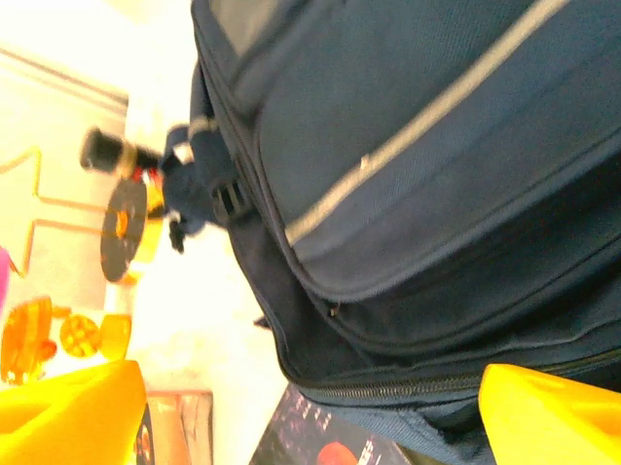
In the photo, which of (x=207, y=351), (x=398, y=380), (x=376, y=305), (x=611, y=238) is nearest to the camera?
(x=611, y=238)

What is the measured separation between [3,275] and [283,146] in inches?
12.08

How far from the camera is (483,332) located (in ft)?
0.44

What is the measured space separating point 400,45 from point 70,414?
0.609 ft

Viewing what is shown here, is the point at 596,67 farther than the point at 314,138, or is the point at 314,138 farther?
the point at 314,138

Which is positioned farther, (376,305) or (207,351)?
(207,351)

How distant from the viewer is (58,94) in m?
0.62

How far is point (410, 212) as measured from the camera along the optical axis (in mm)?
154

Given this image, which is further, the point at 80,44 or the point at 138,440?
the point at 80,44

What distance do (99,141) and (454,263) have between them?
1.129 ft

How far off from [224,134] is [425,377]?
0.23 meters

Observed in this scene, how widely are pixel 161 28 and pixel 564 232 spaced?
0.58 m

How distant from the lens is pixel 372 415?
0.15 m

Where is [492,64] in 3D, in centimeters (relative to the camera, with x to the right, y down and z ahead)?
(6.8, -6.3, 14.3)

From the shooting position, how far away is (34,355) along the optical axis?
395 millimetres

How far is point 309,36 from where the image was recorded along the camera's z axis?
232 millimetres

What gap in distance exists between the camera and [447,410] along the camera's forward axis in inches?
5.12

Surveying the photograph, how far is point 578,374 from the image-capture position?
11.5cm

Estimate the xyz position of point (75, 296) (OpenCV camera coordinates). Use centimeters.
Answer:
(-36.0, 9.8, 58.1)

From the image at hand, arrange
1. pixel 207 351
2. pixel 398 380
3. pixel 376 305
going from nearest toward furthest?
1. pixel 398 380
2. pixel 376 305
3. pixel 207 351

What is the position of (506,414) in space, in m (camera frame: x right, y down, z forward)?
(0.043, 0.040, 0.083)

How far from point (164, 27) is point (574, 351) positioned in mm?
603

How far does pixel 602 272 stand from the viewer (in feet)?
0.38
